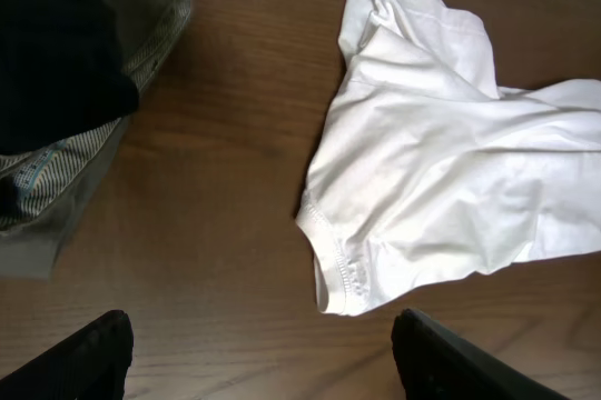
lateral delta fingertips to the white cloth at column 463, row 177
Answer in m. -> Right: 0.208 m
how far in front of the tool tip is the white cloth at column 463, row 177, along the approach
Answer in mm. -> 277 mm
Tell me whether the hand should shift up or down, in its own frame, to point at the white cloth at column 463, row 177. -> Down
